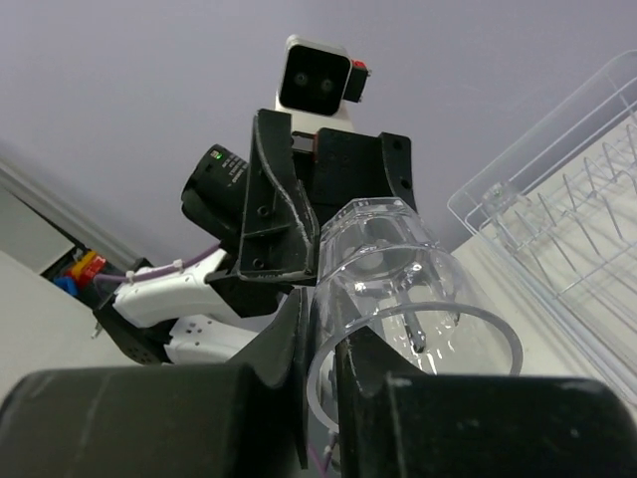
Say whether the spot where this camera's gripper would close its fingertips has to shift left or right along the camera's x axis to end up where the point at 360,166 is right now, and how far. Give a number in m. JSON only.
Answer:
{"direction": "right", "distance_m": 0.023}

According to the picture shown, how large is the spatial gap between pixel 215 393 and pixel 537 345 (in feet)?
1.651

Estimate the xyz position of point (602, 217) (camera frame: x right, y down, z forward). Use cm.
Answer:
(35.8, -3.6, 50.1)

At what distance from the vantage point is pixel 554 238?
0.535 metres

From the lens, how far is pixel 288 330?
0.103 m

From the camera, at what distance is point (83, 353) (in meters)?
2.138

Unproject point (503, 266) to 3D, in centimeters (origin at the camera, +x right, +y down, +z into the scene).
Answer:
(26.1, 3.1, 57.6)

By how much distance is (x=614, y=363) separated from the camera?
38.0cm

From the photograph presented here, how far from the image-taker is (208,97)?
2.001 feet

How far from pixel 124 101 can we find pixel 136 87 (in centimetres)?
3.1

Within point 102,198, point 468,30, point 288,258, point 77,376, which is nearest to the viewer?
point 77,376

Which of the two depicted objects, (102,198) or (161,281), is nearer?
(161,281)

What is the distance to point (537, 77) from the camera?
1.983 ft

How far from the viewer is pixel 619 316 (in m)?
0.406

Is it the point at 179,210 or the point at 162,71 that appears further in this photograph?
the point at 179,210

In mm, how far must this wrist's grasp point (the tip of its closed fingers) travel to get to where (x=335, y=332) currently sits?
48

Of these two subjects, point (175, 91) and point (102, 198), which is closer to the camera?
point (175, 91)

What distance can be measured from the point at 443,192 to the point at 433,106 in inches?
6.03

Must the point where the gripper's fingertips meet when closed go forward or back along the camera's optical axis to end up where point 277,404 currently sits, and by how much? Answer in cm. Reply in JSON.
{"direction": "back", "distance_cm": 10.5}

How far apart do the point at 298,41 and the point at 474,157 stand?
505 millimetres

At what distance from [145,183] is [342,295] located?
2.186 ft

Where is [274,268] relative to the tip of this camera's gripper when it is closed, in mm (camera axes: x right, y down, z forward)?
(-25, -6, 51)

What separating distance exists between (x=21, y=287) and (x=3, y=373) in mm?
640

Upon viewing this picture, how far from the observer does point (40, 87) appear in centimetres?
59.8

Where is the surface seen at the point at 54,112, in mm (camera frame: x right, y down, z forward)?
(-434, -212, 617)

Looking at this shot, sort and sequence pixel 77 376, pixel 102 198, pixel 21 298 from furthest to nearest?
1. pixel 21 298
2. pixel 102 198
3. pixel 77 376

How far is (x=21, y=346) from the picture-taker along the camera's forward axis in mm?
1945
